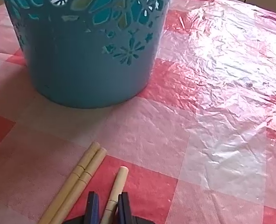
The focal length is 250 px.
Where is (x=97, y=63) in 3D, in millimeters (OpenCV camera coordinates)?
(-27, -33, 162)

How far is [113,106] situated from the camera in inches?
7.79

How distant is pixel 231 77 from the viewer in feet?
0.779

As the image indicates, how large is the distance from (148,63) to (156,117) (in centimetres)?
4.3

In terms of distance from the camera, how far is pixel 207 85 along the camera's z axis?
8.86 inches

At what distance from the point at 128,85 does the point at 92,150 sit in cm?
5.8

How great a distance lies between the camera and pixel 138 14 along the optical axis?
145 millimetres

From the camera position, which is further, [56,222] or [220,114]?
[220,114]

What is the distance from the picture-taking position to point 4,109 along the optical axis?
187 mm

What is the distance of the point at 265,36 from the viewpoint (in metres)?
0.312

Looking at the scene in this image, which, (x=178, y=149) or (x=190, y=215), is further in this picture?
(x=178, y=149)

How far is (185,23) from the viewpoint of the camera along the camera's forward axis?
307mm

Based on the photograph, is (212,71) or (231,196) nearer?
(231,196)

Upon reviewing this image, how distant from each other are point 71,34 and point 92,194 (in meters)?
0.094

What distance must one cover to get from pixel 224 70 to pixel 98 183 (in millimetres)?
173

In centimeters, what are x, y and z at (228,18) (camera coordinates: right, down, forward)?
(13.5, -13.9, 33.2)

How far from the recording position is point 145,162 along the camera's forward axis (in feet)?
0.546
